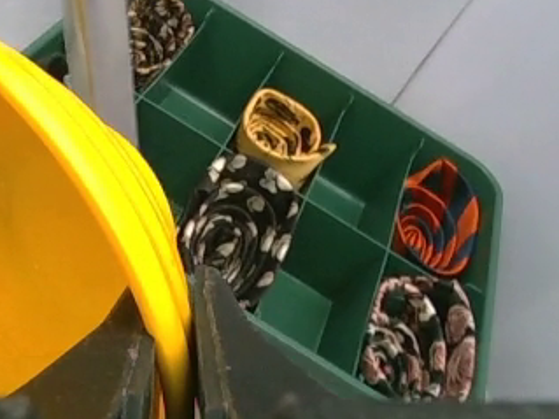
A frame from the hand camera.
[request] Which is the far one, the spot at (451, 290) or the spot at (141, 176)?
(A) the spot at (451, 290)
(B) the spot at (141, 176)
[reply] (A) the spot at (451, 290)
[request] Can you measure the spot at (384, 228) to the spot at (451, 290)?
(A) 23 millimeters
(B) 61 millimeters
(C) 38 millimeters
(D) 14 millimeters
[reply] (B) 61 millimeters
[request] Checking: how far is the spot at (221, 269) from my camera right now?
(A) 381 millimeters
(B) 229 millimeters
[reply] (A) 381 millimeters
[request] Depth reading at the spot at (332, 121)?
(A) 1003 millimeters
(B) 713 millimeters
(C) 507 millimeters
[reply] (C) 507 millimeters
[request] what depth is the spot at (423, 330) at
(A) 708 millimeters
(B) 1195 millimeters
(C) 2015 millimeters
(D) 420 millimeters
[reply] (D) 420 millimeters
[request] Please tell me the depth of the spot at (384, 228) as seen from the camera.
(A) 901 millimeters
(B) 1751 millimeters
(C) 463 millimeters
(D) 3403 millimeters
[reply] (C) 463 millimeters
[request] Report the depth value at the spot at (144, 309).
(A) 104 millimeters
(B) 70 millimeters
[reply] (A) 104 millimeters
